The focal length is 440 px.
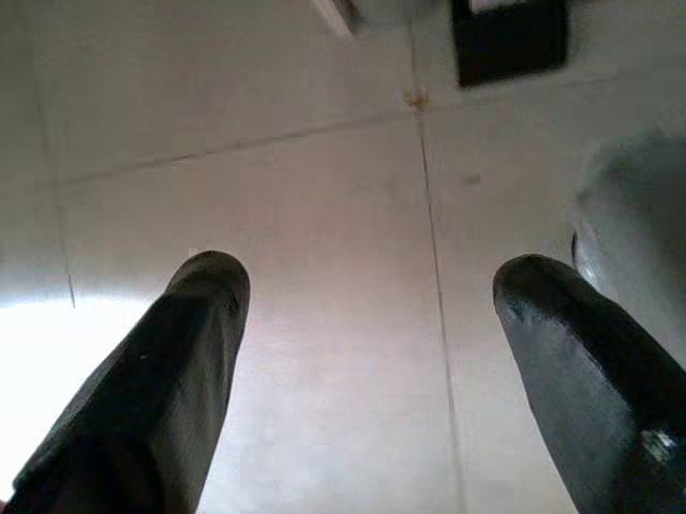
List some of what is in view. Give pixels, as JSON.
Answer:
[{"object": "pale tiled floor", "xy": [322, 192]}]

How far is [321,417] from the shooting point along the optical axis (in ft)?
2.280

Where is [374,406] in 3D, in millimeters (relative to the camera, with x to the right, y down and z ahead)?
(43, 231, 671)

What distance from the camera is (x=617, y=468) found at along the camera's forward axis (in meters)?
0.061

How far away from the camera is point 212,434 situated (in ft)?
0.250

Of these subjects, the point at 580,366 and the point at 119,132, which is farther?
the point at 119,132

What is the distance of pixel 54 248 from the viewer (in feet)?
2.767

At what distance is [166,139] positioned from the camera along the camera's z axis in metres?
0.796

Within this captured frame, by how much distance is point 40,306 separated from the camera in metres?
0.859

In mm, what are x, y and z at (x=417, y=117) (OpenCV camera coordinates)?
(95, -186, 587)

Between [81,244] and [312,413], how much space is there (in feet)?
1.779

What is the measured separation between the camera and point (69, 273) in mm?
834

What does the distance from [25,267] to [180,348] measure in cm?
100.3

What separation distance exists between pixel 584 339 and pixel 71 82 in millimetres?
1013

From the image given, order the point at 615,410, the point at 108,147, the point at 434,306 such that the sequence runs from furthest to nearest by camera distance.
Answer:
1. the point at 108,147
2. the point at 434,306
3. the point at 615,410

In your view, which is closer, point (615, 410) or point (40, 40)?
point (615, 410)

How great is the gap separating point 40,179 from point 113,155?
0.170m

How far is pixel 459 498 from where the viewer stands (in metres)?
0.651
